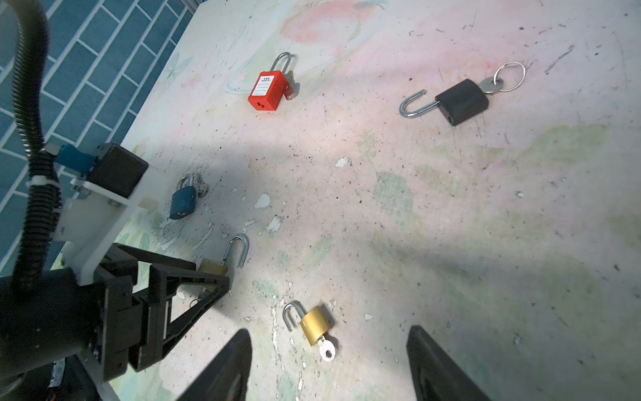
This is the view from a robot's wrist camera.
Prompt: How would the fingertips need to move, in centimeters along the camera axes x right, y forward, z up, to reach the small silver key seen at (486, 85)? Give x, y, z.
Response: (13.7, 9.7, 15.0)

